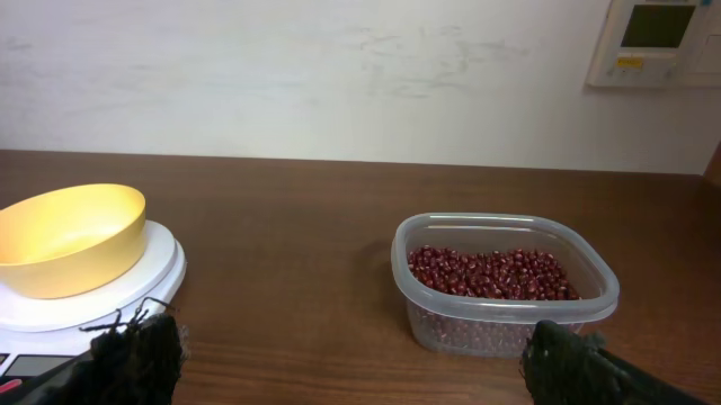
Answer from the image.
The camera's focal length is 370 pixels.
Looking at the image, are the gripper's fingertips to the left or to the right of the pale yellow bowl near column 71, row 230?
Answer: Right.
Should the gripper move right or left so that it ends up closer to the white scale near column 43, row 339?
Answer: Left.
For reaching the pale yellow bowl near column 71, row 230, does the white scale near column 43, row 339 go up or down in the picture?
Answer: Up.
